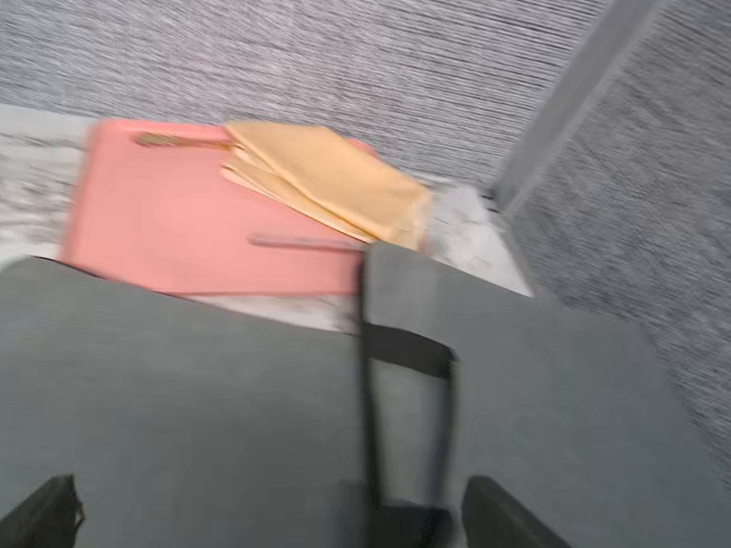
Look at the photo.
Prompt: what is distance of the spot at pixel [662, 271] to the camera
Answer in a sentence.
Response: Seen from the camera, the spot at pixel [662, 271] lies at a depth of 49.7cm.

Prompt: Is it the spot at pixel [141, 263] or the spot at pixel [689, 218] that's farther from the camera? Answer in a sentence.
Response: Measured from the camera, the farther of the spot at pixel [141, 263] and the spot at pixel [689, 218] is the spot at pixel [689, 218].

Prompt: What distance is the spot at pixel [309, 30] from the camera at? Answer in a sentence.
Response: Looking through the camera, the spot at pixel [309, 30] is about 45.9cm away.

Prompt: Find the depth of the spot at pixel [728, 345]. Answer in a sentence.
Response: The spot at pixel [728, 345] appears at a camera distance of 45.0cm.

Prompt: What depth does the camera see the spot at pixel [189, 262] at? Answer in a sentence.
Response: In camera coordinates, the spot at pixel [189, 262] has a depth of 35.4cm.

